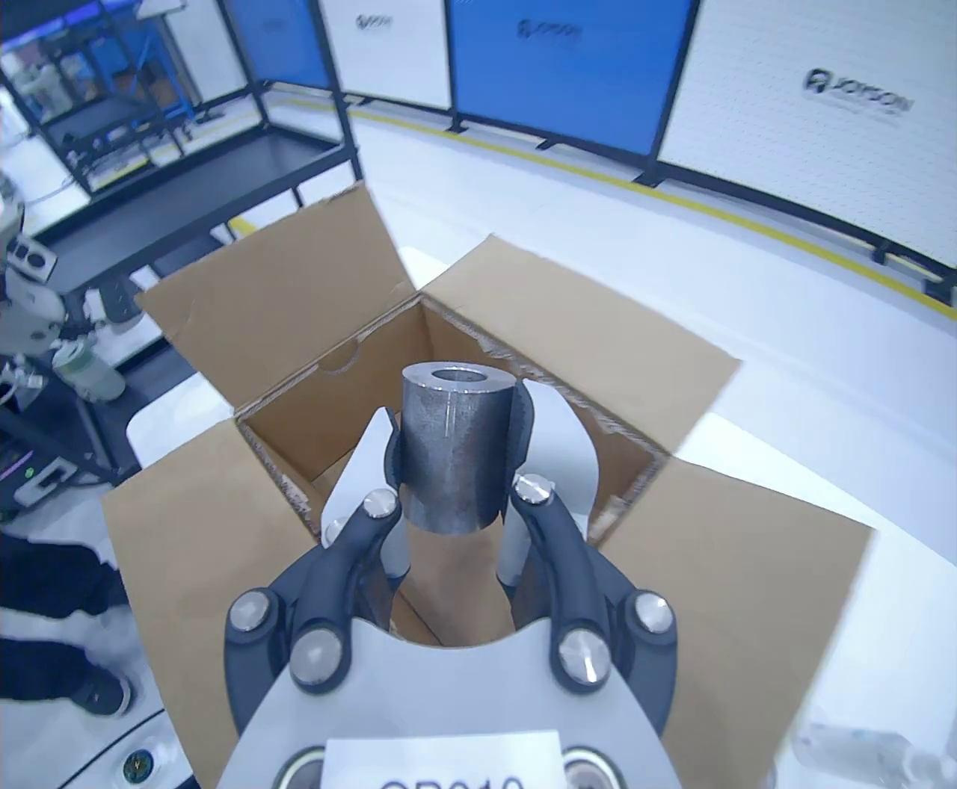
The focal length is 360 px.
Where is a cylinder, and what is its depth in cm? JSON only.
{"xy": [457, 406], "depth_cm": 10.4}
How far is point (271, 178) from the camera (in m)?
0.642
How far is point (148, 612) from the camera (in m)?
0.218
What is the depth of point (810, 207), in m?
1.619
